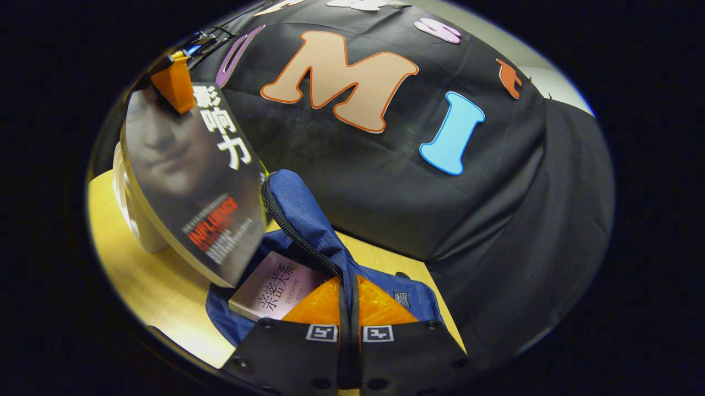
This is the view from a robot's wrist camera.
Going straight from the black cloth wall at x=468, y=220 to pixel x=488, y=142 covers 32.5 centimeters.
Going straight from pixel x=408, y=138 to pixel x=297, y=147 covers 31.9 centimeters.
Going straight from pixel x=414, y=311 to pixel x=363, y=203 covers 37.4 centimeters.
Going straight from pixel x=325, y=72 to pixel x=424, y=149 covers 37.8 centimeters.
The depth of the black cloth wall at x=468, y=220 is 54.3 centimeters.
